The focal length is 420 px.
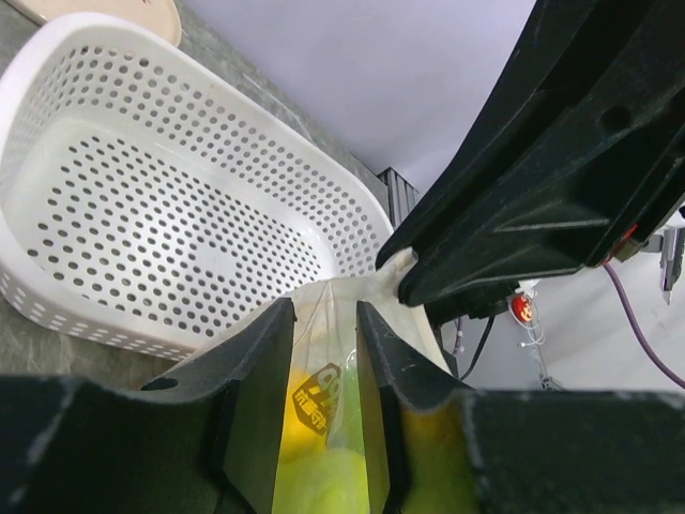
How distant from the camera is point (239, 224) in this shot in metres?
0.419

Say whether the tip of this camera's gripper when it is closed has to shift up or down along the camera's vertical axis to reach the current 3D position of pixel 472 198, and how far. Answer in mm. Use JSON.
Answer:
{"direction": "up", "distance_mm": 38}

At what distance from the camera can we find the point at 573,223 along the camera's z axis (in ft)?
0.470

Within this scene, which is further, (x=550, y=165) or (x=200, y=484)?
(x=550, y=165)

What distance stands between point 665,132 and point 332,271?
1.286 ft

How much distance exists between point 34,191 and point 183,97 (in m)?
0.139

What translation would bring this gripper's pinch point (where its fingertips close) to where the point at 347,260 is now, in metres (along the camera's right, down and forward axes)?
(0.013, -0.017, 0.345)

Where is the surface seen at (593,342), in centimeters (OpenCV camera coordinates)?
(88.1, 28.7, 144.8)

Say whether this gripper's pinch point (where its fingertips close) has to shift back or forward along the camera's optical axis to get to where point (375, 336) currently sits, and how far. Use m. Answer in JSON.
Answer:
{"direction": "back", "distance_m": 0.043}

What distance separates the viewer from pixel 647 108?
11.0 centimetres

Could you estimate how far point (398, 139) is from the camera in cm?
74.2

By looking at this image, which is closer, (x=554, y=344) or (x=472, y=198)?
(x=472, y=198)

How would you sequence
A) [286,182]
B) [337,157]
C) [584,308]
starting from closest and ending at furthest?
[286,182], [337,157], [584,308]

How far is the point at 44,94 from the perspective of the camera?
0.267 metres

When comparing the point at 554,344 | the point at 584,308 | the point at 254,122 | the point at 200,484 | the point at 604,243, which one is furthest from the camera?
the point at 554,344

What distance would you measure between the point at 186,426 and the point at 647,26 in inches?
5.56

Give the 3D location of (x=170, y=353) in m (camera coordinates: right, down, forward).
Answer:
(-0.114, 0.063, 0.279)

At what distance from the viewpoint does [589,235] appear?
0.153m

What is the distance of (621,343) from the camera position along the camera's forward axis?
1.440m

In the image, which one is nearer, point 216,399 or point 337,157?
point 216,399

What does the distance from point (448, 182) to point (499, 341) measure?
2.486 feet

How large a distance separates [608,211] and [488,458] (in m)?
0.145

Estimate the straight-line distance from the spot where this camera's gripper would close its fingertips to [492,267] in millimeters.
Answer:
63

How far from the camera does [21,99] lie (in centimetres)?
21.7

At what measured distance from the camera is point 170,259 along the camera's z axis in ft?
1.123

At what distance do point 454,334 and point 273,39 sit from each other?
1.738 ft

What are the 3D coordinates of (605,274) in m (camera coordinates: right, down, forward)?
(0.762, 0.043, 1.197)
